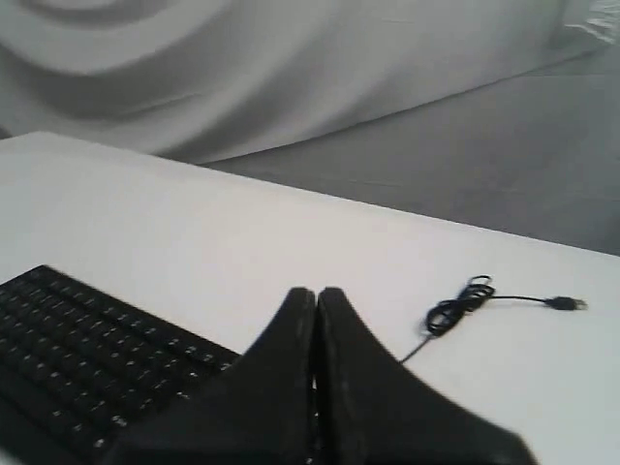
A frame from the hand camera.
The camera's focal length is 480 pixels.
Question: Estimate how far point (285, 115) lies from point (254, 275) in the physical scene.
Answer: Approximately 50.3 cm

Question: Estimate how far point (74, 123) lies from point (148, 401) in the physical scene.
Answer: Approximately 98.5 cm

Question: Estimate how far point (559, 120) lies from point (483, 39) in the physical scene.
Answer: Approximately 17.2 cm

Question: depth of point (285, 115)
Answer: Approximately 93.8 cm

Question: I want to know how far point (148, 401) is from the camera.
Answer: Approximately 34.8 cm

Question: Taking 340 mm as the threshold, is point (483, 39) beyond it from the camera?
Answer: Yes

